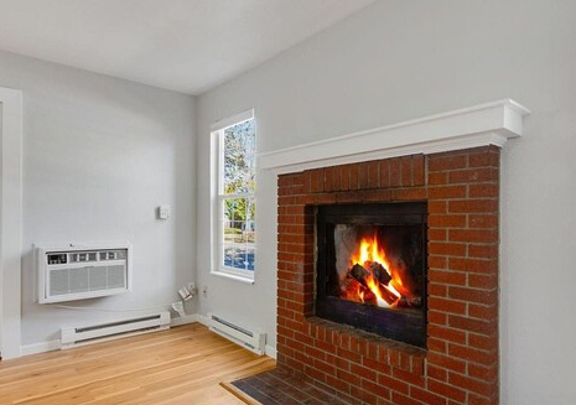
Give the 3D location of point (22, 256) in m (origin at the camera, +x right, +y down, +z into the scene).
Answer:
(-2.26, 0.48, 3.38)

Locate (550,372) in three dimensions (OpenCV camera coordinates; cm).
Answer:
(116, 75, 156)

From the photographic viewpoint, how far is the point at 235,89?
377cm

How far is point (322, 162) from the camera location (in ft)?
8.29

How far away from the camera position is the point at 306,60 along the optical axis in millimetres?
2956

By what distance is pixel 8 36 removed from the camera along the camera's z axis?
3.13 m

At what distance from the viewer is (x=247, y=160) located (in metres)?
3.70

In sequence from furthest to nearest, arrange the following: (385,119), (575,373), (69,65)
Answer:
(69,65) → (385,119) → (575,373)

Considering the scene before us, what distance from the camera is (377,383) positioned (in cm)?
213

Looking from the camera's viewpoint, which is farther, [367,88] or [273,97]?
[273,97]

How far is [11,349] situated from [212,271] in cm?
178

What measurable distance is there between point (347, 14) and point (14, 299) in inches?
137

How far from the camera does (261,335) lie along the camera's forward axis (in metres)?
3.19

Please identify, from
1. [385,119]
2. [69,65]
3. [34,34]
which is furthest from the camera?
[69,65]

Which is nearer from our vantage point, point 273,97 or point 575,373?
point 575,373

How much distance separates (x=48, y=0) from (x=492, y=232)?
296cm

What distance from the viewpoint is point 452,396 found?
5.79 ft

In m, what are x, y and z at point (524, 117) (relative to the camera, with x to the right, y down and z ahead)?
(1.09, -0.39, 1.72)

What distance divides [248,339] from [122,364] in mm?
1017

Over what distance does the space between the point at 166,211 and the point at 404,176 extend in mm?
2862

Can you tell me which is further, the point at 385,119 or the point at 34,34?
the point at 34,34

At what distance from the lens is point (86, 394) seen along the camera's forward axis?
257 centimetres

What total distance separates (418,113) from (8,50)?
3.36 m
